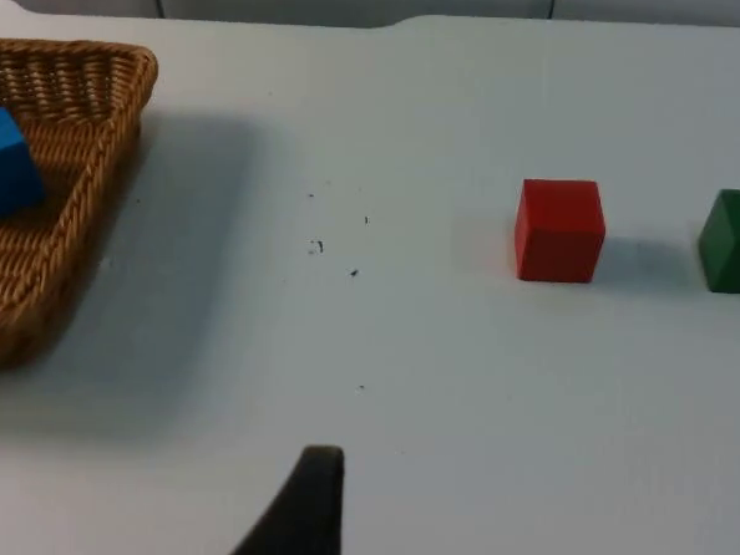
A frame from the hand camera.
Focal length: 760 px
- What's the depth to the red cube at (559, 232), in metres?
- 0.487 m.
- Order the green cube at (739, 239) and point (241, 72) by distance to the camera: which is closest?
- The green cube at (739, 239).
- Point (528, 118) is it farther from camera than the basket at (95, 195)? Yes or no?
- Yes.
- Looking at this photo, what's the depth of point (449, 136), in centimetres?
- 64.3 cm.
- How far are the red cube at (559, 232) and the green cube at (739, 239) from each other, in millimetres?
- 107 mm.
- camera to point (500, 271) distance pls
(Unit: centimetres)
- 53.5 cm.
